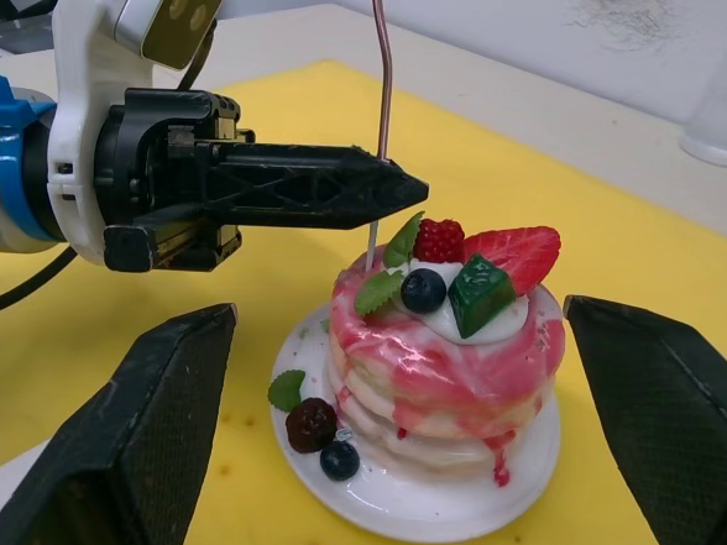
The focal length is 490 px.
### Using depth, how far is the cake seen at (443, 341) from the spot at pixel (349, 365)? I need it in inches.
roughly 1.4 in

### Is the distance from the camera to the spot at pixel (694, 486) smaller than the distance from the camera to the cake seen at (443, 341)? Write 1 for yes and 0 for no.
1

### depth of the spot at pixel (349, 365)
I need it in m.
The camera is 0.169 m from the spot at pixel (349, 365).

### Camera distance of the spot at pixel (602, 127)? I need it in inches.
Estimated at 19.7 in.

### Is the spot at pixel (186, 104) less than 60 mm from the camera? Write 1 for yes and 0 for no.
0

